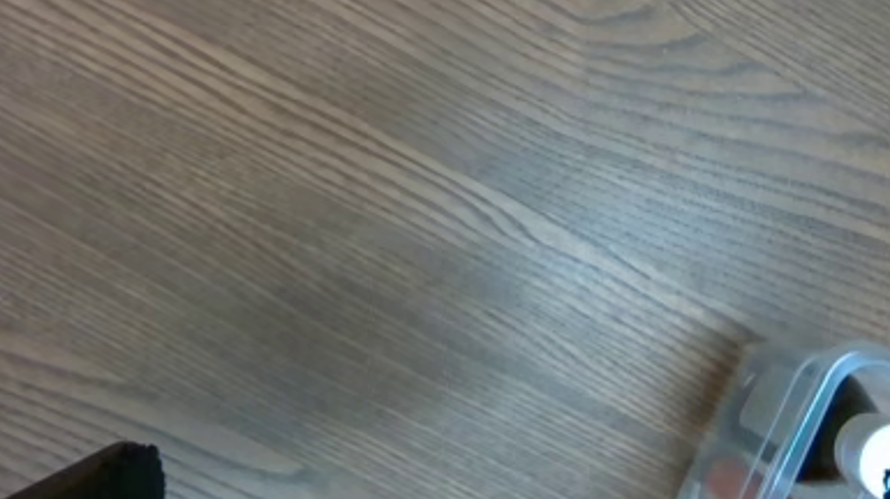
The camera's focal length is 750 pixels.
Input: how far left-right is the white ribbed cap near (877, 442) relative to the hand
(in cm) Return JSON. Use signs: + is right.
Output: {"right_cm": 13.2}
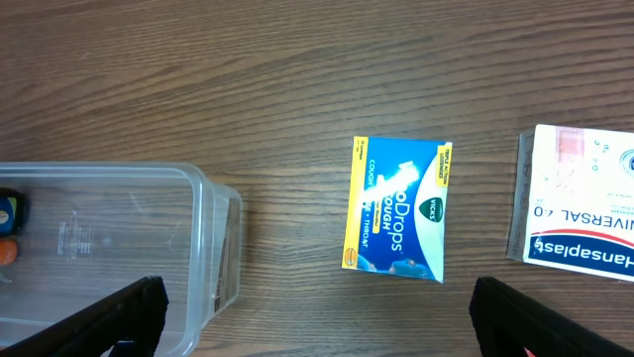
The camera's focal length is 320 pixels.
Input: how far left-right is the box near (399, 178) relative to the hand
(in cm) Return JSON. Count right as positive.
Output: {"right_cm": 6.9}
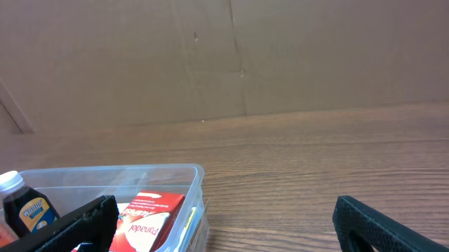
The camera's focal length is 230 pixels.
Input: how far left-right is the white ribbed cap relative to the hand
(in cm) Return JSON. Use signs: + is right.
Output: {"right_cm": -29.6}
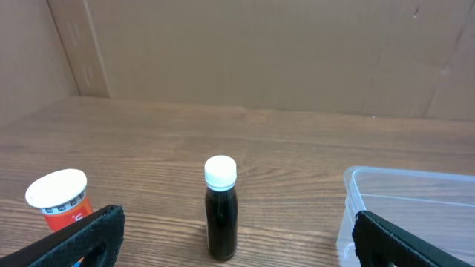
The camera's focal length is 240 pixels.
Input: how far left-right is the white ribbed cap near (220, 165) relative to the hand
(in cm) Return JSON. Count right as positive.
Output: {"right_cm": -1.6}
